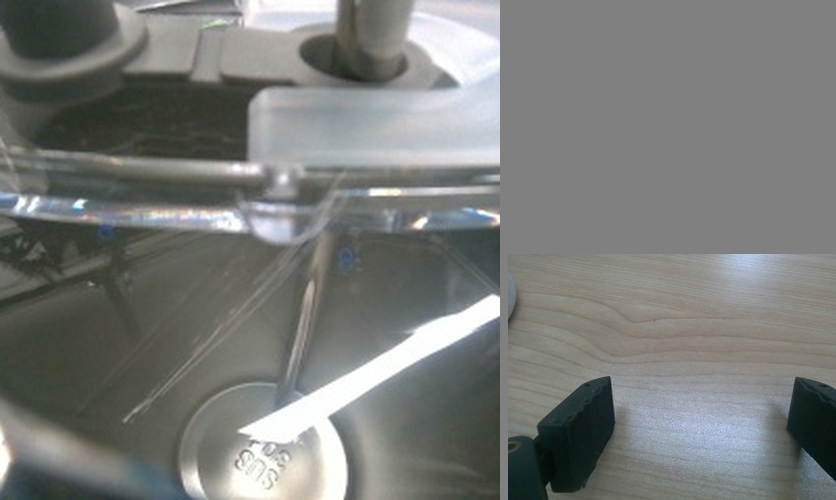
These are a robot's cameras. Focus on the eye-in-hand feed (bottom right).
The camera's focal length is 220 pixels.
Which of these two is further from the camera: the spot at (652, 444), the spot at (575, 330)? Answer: Probably the spot at (575, 330).
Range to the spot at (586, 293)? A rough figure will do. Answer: About 148 millimetres.
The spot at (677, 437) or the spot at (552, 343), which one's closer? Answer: The spot at (677, 437) is closest.
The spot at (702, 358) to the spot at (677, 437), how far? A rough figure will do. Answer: It comes to 45 millimetres.
